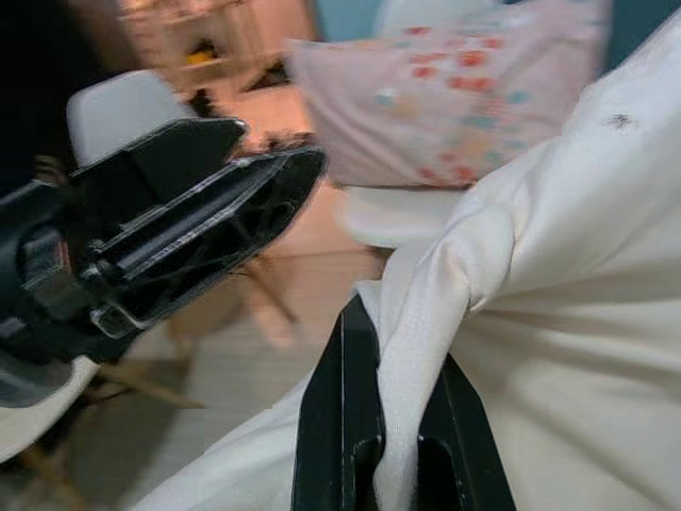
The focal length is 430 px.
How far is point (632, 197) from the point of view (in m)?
0.09

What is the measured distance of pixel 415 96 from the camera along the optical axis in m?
0.86

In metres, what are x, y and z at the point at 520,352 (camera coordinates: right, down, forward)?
(0.047, 0.027, 0.111)

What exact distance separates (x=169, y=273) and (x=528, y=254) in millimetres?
87

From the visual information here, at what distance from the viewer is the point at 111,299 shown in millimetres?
114

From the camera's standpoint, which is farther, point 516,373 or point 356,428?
point 516,373

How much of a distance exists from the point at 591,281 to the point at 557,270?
1.5 centimetres

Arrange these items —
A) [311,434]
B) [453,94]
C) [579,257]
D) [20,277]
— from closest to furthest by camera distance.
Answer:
1. [311,434]
2. [579,257]
3. [20,277]
4. [453,94]

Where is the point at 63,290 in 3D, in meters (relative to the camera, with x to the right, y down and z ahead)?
(-0.072, 0.011, 0.112)

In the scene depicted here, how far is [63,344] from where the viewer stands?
12.4 centimetres

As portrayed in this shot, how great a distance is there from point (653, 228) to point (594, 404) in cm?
4.8

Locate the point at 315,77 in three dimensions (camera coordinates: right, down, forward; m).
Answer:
(-0.053, -0.374, 0.947)

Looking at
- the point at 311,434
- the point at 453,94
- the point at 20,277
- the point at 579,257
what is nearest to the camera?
the point at 311,434

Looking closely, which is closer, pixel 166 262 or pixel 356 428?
pixel 356 428

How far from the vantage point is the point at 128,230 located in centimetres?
11.5

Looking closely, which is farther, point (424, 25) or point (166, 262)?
point (424, 25)

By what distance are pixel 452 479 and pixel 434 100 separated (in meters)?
0.87

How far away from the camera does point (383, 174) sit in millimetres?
957

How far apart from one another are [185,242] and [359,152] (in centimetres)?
87.1

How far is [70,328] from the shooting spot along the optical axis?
120 millimetres

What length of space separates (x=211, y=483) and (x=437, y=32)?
3.060 ft

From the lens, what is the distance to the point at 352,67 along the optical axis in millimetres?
902

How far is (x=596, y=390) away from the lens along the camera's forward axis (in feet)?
0.36
